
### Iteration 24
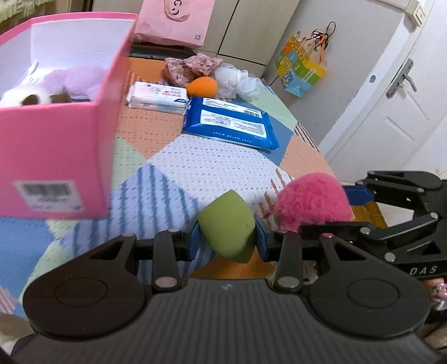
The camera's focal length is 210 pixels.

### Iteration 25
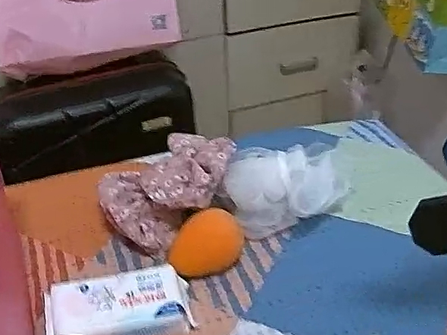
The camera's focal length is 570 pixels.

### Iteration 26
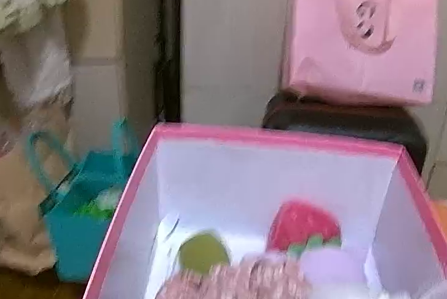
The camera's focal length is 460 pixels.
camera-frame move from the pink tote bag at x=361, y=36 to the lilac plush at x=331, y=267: 0.15 m left, 0.42 m down and 0.54 m back
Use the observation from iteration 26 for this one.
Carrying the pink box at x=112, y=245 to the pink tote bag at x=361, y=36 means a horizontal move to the right in the frame.
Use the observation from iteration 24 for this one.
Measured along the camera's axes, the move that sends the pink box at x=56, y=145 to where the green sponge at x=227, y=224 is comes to 0.09 m right, 0.05 m down and 0.05 m forward.
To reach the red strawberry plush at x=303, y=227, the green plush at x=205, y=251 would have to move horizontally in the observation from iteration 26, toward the right.
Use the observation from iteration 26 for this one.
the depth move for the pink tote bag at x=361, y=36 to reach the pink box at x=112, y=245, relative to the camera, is closer
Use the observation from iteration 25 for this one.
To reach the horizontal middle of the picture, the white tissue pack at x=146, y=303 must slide right.
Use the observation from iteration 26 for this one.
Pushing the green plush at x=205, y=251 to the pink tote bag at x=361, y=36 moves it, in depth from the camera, farther
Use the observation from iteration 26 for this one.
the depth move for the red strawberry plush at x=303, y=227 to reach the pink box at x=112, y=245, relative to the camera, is closer
